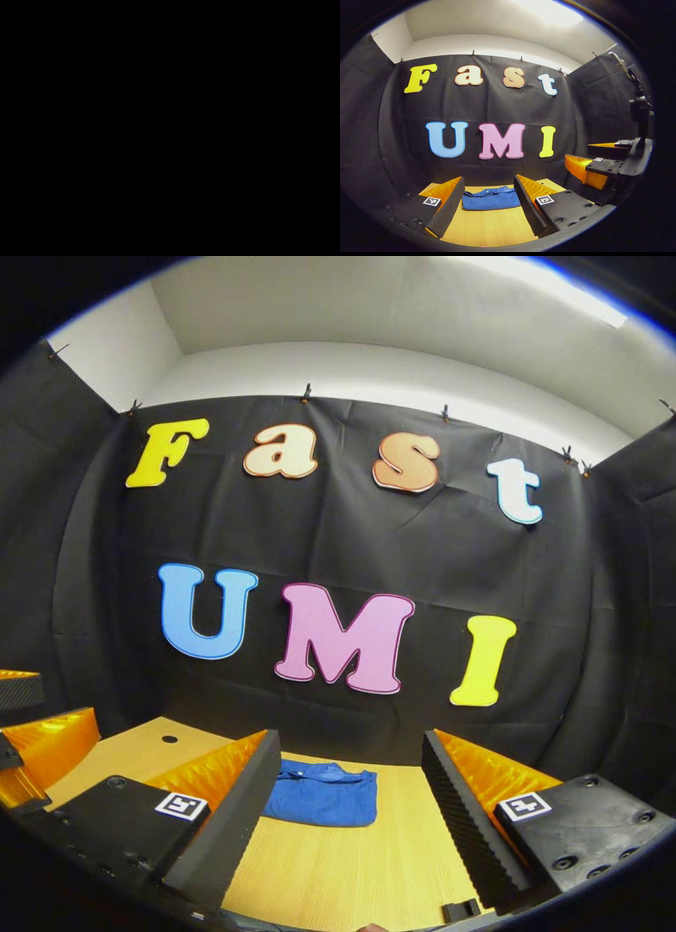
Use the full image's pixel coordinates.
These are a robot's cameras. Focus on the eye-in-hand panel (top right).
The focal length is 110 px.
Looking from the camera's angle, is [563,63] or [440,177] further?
[563,63]

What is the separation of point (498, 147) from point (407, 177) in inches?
34.67

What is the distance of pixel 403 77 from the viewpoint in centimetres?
66.1

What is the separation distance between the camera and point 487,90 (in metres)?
0.895

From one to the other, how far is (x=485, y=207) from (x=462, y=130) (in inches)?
25.94

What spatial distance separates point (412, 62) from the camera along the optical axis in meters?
0.715

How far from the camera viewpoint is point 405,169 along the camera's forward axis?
589mm

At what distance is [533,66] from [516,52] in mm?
316

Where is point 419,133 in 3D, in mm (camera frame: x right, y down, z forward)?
(-708, 61, 703)

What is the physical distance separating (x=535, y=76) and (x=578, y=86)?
60.6 cm

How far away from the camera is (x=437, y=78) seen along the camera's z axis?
0.788 metres

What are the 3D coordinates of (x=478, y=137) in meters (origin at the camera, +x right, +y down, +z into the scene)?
(-0.224, 0.103, 0.838)

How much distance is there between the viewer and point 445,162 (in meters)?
0.764

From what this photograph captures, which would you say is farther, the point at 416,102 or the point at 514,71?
the point at 514,71

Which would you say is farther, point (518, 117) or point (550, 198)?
point (518, 117)

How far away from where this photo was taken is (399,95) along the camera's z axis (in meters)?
0.634

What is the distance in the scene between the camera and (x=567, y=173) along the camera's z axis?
102.2 centimetres

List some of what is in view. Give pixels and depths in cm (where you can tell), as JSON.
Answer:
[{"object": "pale wooden tabletop", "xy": [487, 227]}, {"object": "black cloth wall", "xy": [491, 112], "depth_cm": 87.6}, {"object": "blue fabric garment", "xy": [491, 198], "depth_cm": 63.0}]
